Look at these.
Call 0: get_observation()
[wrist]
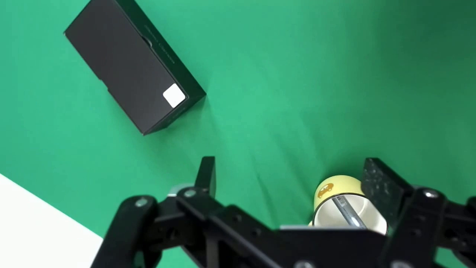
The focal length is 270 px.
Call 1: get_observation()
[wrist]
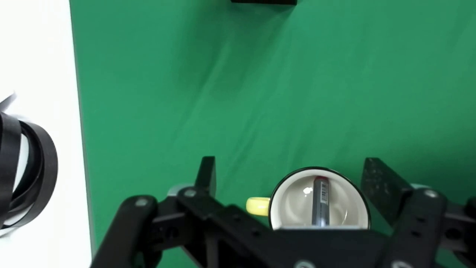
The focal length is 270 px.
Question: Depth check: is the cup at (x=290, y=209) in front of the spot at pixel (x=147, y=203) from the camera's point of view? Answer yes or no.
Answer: no

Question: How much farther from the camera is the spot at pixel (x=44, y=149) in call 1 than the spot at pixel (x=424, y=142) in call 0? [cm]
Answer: 7.4

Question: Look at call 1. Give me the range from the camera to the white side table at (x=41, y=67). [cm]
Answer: 52.6

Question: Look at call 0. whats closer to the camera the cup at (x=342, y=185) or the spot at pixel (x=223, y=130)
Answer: cup at (x=342, y=185)

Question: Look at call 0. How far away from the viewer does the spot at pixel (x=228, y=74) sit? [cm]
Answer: 44.4

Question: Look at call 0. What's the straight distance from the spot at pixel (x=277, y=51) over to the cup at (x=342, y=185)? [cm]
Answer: 22.0

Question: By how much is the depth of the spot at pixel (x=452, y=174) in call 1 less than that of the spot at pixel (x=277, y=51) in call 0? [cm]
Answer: 11.0

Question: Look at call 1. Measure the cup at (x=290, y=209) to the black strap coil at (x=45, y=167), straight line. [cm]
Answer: 42.5

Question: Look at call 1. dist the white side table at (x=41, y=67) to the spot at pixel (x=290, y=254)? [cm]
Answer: 62.3

